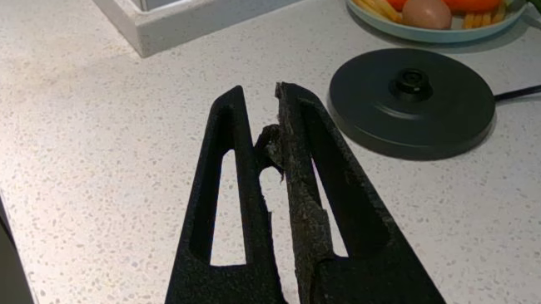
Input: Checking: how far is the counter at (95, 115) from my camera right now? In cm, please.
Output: Looks like 48.0 centimeters.
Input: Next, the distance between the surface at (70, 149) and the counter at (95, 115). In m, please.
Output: It's about 0.047 meters.
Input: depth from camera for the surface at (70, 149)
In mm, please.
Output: Maybe 448 millimeters.
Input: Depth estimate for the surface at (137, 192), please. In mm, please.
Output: 412 millimeters, roughly.
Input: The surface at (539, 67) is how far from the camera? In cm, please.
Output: It's about 51.0 centimeters away.
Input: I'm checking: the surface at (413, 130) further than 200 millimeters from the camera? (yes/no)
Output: yes
